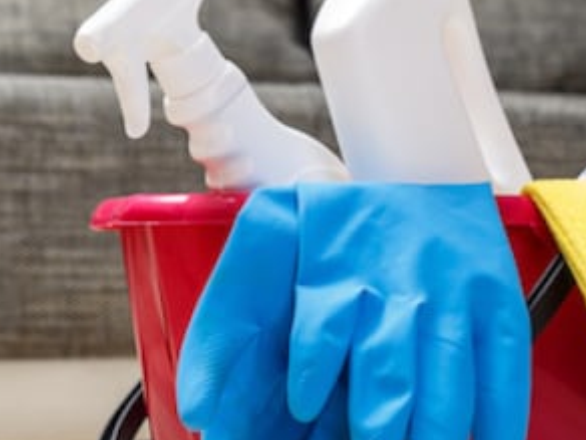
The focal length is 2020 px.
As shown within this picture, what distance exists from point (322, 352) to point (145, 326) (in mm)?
185

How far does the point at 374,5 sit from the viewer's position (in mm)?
966

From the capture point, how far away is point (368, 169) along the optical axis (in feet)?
3.18

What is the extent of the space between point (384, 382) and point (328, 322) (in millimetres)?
36

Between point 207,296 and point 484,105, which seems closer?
point 207,296

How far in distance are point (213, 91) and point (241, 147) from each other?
3 centimetres

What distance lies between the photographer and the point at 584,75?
2633 mm

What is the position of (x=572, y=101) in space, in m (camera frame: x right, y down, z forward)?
(0.33, -0.14, 2.36)

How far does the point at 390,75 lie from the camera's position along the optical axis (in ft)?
3.16

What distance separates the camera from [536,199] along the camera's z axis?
947 millimetres

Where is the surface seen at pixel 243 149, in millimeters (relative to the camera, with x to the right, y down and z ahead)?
(-24, -34, 983)

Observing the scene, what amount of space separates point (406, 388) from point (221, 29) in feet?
5.41

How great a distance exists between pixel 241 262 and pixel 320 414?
0.24 ft

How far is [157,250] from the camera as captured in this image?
0.98 metres

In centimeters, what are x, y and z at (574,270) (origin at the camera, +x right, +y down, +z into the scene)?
(13, 2, 92)

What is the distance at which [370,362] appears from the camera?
2.80 ft

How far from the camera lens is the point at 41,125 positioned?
2071mm

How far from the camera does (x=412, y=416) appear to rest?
0.86 metres

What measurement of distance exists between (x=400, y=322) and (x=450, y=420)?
0.15ft
